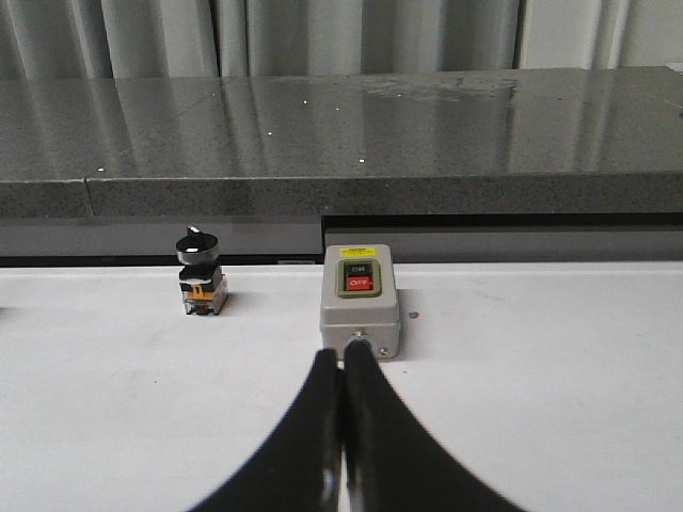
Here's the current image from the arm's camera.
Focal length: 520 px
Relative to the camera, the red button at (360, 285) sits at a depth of 15.5 inches.
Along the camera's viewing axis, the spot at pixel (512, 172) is 19.1 inches out.
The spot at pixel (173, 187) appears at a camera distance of 19.5 inches.
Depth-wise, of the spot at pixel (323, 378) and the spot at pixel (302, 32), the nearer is the spot at pixel (323, 378).
